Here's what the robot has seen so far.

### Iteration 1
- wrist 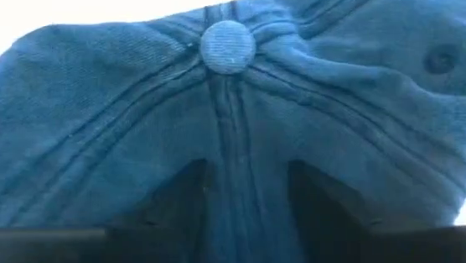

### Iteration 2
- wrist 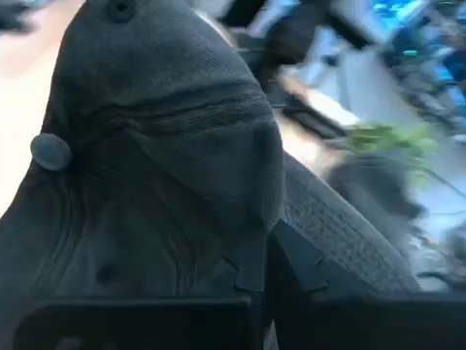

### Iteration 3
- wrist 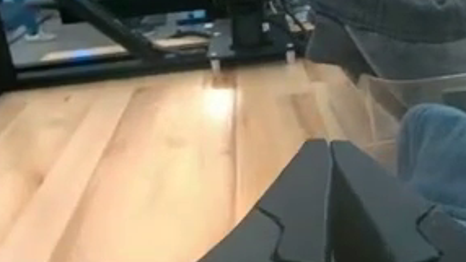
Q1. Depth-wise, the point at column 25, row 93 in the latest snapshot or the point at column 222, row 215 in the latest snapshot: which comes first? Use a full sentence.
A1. From the camera's viewpoint, the closer of the point at column 25, row 93 in the latest snapshot and the point at column 222, row 215 in the latest snapshot is the point at column 222, row 215 in the latest snapshot.

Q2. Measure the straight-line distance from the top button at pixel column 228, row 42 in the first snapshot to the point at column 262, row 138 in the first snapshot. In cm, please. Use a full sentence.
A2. The vector from the top button at pixel column 228, row 42 in the first snapshot to the point at column 262, row 138 in the first snapshot has a length of 3.9 centimetres.

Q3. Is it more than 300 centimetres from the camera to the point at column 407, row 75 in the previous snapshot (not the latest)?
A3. yes

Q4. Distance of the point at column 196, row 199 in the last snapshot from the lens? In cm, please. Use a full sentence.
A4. The point at column 196, row 199 in the last snapshot sits 45.8 centimetres from the camera.

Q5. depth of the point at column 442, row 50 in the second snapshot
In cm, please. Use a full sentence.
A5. The estimated depth of the point at column 442, row 50 in the second snapshot from the camera is 433.1 centimetres.

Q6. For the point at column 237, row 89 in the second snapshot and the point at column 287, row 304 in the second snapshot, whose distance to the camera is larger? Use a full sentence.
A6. Of the point at column 237, row 89 in the second snapshot and the point at column 287, row 304 in the second snapshot, the one sitting further away is the point at column 237, row 89 in the second snapshot.

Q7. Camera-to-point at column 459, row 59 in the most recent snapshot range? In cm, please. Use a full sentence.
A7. The distance from the camera to the point at column 459, row 59 in the most recent snapshot is 38.2 centimetres.

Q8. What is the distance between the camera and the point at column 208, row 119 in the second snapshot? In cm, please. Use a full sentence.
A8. Looking through the camera, the point at column 208, row 119 in the second snapshot is about 11.9 centimetres away.

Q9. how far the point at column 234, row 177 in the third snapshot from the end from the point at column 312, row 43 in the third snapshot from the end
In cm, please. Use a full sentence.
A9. distance from the point at column 234, row 177 in the third snapshot from the end to the point at column 312, row 43 in the third snapshot from the end is roughly 6.1 centimetres

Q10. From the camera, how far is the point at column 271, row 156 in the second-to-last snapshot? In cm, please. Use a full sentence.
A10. Looking through the camera, the point at column 271, row 156 in the second-to-last snapshot is about 11.7 centimetres away.

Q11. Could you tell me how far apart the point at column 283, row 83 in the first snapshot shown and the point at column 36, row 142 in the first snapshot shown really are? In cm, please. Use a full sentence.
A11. The distance separating the point at column 283, row 83 in the first snapshot shown and the point at column 36, row 142 in the first snapshot shown is roughly 9.4 centimetres.

